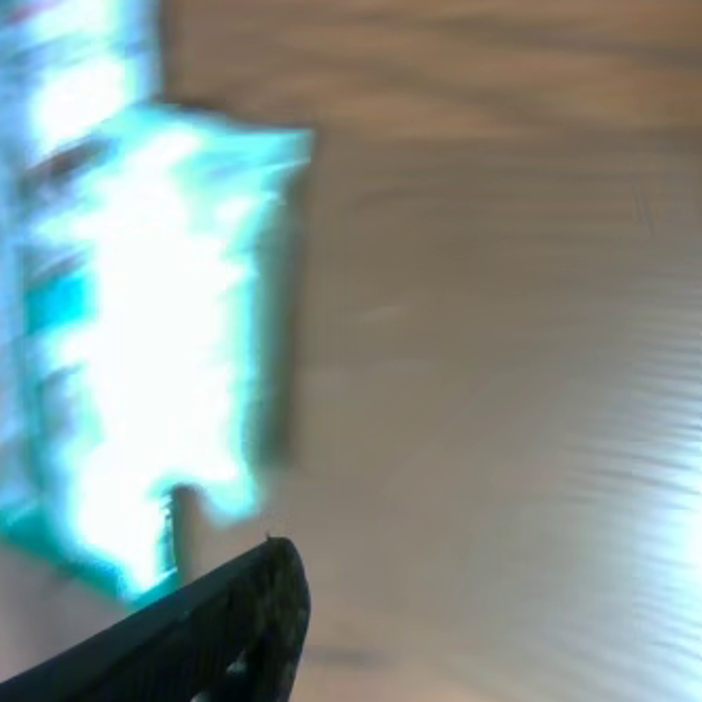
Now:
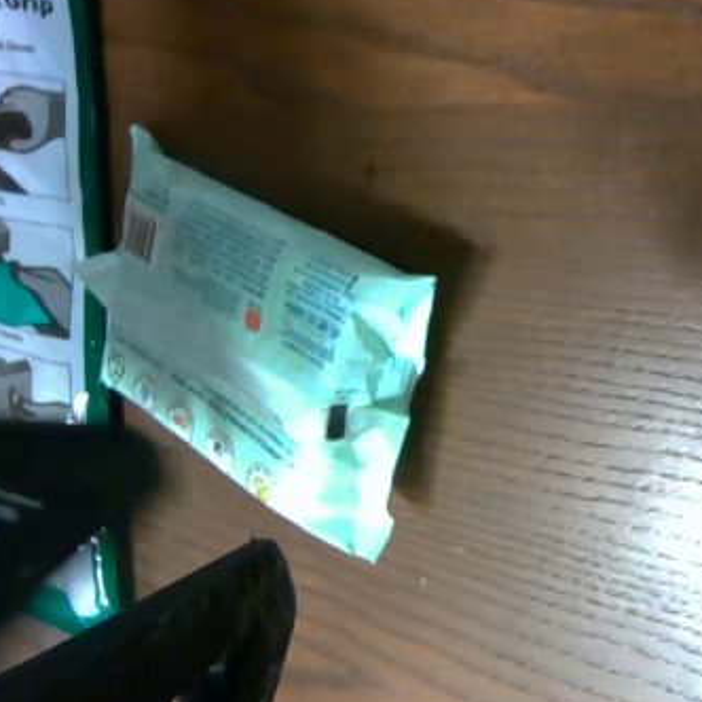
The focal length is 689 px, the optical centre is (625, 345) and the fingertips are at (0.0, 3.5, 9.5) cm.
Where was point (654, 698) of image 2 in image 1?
[644, 694]
